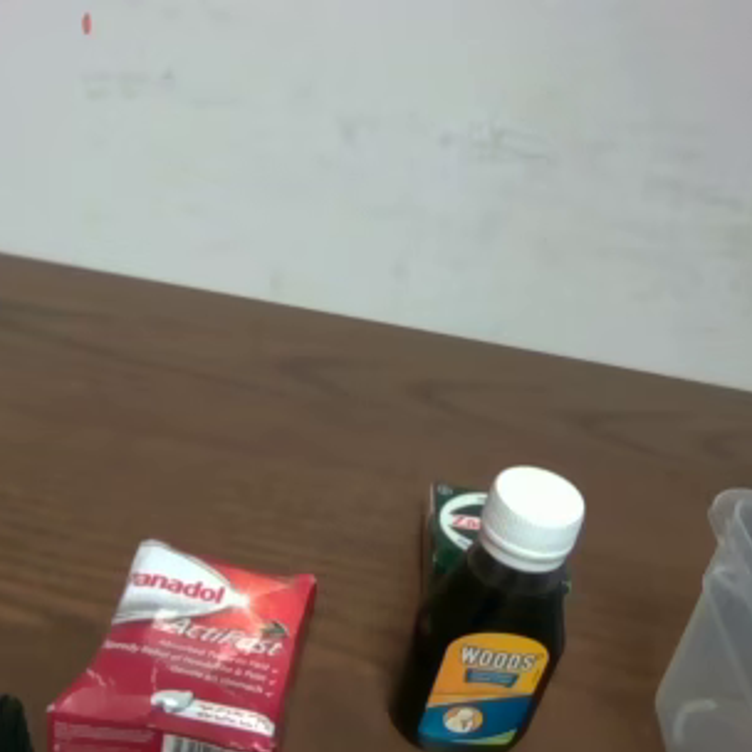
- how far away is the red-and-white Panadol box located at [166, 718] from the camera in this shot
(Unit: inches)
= 9.7
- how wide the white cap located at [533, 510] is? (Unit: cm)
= 2.9
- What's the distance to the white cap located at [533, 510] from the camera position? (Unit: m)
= 0.245
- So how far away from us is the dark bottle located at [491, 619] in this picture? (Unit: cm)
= 25.8
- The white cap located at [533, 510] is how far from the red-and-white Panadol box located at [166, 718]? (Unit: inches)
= 5.1
